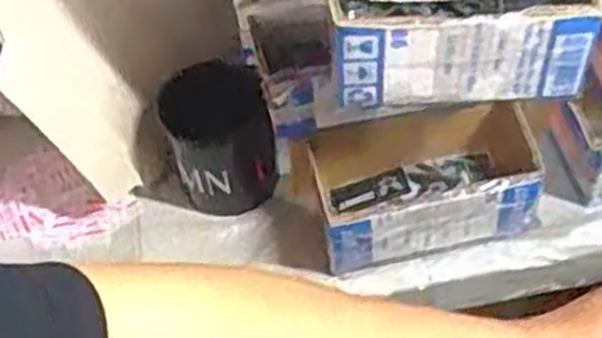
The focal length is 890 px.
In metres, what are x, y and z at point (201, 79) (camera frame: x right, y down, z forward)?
(-0.076, -0.068, 0.677)

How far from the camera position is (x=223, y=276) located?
1.244ft

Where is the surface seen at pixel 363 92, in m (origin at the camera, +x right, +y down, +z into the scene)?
(0.037, -0.046, 0.532)

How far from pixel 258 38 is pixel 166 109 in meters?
0.098

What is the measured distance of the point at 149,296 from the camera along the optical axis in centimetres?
35.3

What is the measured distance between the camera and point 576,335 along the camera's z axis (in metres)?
0.441

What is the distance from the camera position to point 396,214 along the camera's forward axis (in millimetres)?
612

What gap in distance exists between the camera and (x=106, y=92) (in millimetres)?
659

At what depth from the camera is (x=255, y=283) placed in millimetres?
387

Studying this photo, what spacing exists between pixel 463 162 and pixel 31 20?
1.143 ft

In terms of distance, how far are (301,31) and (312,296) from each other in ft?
0.959

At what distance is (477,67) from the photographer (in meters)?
0.515

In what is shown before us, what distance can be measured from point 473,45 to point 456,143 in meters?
0.205

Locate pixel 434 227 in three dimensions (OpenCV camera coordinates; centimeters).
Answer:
(9.5, 4.1, 63.3)

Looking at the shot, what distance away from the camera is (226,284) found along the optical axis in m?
0.378

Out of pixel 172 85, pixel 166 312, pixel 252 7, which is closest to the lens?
pixel 166 312

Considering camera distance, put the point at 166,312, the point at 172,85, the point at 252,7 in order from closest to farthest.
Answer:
the point at 166,312 < the point at 252,7 < the point at 172,85

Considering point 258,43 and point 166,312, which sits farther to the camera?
point 258,43

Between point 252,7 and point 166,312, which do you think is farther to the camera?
point 252,7

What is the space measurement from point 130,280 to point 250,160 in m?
0.360

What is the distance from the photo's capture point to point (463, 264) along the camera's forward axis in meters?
0.670

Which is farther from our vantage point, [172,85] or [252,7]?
[172,85]

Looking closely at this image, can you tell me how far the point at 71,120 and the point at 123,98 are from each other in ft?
0.170
